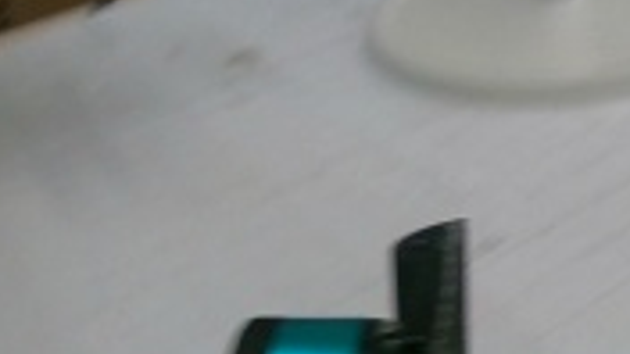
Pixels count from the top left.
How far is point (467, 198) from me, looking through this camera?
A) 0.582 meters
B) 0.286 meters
B)
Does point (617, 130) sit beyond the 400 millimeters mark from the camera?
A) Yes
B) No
B)
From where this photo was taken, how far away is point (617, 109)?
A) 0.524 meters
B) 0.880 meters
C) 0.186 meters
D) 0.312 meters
D)
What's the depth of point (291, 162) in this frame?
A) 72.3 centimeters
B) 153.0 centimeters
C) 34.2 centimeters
C)
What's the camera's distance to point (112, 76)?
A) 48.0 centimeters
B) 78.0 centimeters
A)
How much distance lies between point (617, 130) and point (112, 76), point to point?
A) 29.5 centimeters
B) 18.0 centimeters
A)
